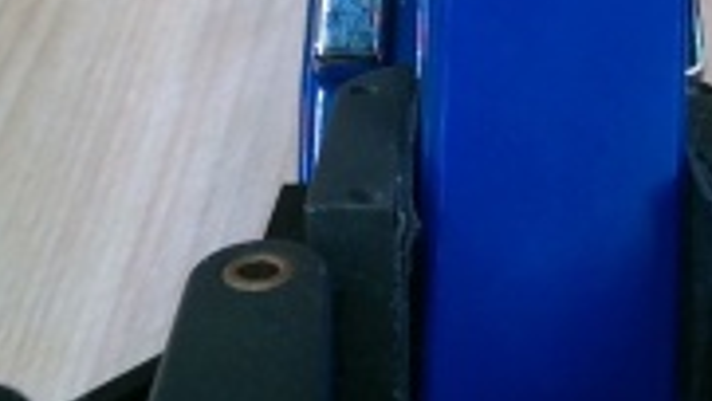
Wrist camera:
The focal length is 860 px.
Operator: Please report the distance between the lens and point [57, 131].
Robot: About 13.1 cm.
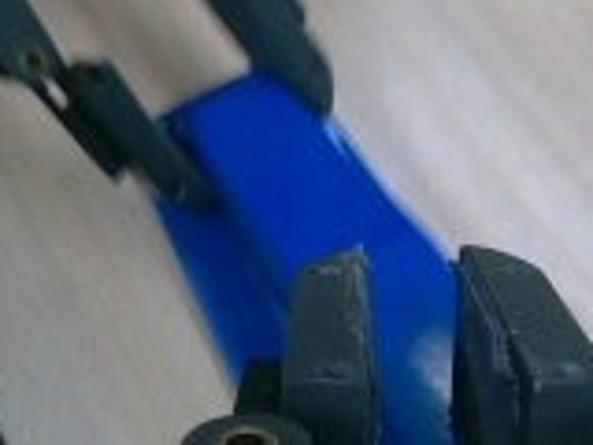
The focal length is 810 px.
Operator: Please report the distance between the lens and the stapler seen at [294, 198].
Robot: About 17.0 cm.
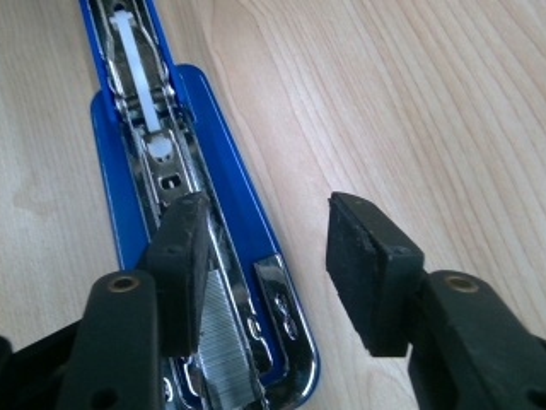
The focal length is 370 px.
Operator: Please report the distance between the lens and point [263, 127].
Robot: About 15.4 cm.
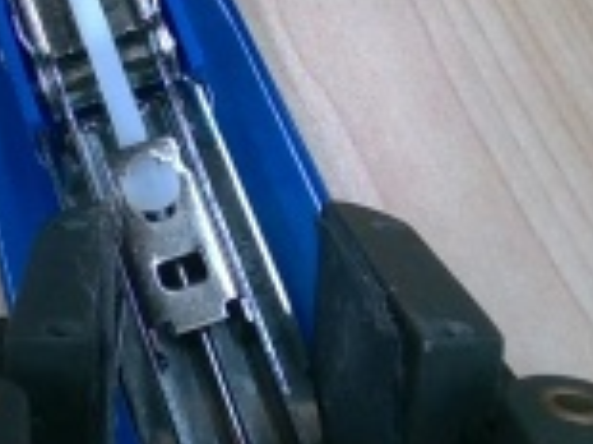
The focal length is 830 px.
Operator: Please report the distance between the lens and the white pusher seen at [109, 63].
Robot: About 11.0 cm.
